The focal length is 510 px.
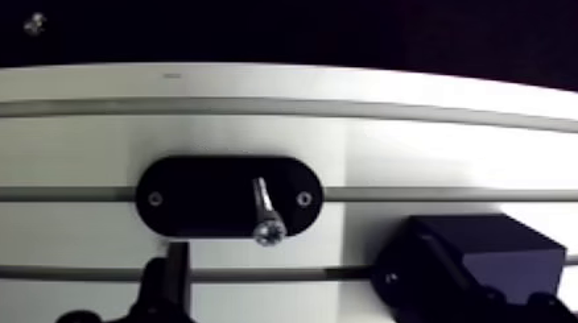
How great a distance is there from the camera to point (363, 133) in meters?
0.294

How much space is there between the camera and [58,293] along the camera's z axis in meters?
0.278

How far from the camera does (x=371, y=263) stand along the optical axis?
31.0cm

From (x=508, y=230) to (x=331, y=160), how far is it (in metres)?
0.117

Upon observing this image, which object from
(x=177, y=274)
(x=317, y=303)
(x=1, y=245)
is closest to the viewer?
(x=177, y=274)

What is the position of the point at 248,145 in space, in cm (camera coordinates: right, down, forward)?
(-2.3, -0.9, 28.3)

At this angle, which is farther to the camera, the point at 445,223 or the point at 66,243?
the point at 445,223

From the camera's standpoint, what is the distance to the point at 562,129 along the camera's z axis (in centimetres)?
32.6

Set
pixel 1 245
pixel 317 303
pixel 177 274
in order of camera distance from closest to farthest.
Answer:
pixel 177 274
pixel 1 245
pixel 317 303

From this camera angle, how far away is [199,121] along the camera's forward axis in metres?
0.276

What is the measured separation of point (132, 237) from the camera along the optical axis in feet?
0.919

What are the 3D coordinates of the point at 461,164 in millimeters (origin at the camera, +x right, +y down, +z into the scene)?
(110, 0, 309)

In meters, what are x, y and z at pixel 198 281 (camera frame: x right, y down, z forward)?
(-0.054, 0.072, 0.295)

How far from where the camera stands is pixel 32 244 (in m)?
0.269

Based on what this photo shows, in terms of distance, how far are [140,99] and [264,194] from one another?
0.288 ft

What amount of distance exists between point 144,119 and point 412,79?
15.7cm

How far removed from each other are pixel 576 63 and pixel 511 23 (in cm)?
6.4

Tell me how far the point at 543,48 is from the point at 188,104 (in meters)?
0.237

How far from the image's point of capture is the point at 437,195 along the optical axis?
31.7cm

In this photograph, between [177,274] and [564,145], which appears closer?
[177,274]

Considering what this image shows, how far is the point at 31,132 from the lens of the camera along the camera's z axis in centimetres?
25.9

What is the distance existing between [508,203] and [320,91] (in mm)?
153
